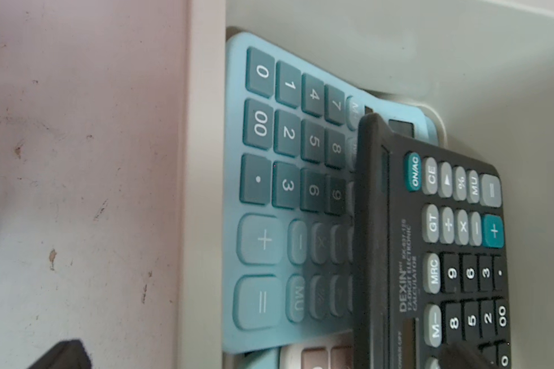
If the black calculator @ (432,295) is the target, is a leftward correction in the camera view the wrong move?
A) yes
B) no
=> A
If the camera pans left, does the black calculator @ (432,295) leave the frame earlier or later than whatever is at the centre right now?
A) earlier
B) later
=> A
